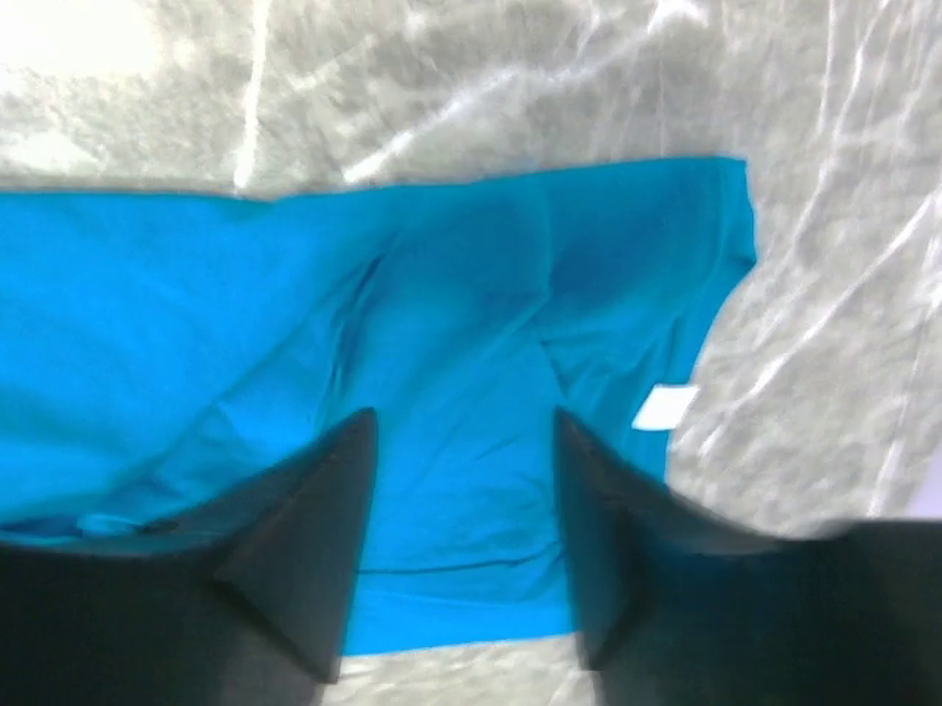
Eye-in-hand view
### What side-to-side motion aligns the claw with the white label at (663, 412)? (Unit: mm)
right 89

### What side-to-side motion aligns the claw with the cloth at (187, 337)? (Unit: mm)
left 93

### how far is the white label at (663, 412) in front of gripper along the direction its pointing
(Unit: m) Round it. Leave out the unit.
0.07

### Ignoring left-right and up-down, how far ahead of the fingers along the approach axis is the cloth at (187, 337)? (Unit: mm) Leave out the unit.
44

